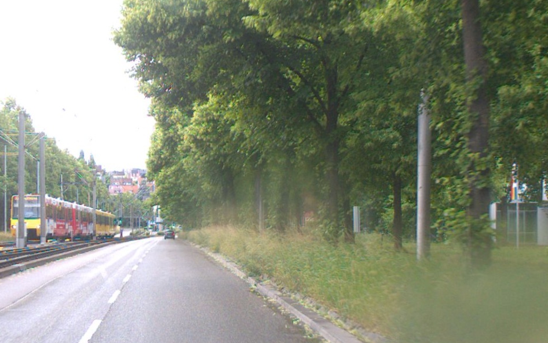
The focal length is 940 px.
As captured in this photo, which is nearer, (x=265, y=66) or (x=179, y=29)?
(x=179, y=29)

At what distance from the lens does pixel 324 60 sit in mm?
21274

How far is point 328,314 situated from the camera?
14.4 metres

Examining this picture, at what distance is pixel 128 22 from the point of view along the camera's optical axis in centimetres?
1991

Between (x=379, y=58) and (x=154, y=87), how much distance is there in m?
6.23

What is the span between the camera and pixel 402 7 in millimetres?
15556

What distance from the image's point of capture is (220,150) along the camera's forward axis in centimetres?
4858

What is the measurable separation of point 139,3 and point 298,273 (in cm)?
666

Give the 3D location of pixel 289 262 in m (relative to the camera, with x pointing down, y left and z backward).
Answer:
(1.76, -0.31, -19.01)

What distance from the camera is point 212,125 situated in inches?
1584

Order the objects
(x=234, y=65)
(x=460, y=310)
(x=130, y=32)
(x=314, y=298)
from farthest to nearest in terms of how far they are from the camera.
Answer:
(x=234, y=65) → (x=130, y=32) → (x=314, y=298) → (x=460, y=310)

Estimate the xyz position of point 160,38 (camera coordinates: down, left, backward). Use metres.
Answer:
(-2.71, 2.43, -20.02)

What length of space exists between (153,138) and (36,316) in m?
48.0

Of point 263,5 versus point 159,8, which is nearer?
point 263,5

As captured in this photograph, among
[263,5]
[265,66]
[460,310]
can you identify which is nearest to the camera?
[460,310]

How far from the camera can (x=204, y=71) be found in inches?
904

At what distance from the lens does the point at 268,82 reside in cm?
2106

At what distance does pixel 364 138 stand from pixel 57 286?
45.5ft

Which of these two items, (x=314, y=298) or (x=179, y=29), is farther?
(x=179, y=29)

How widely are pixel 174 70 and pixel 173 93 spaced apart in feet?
5.25

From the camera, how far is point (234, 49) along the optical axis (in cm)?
2340

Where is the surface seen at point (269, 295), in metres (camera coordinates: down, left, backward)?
(2.49, 0.10, -19.73)

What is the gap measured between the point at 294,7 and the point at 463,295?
7.26m
